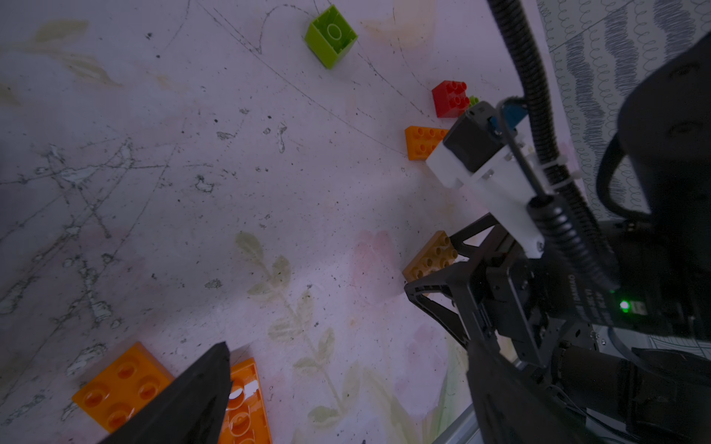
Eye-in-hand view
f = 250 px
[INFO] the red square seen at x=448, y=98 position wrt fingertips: Right 10.9 centimeters, up 7.2 centimeters, forward 23.8 centimeters
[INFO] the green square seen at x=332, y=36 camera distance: 21.0 centimeters
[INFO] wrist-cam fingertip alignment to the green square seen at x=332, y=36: Left 1.5 centimeters, up 12.0 centimeters
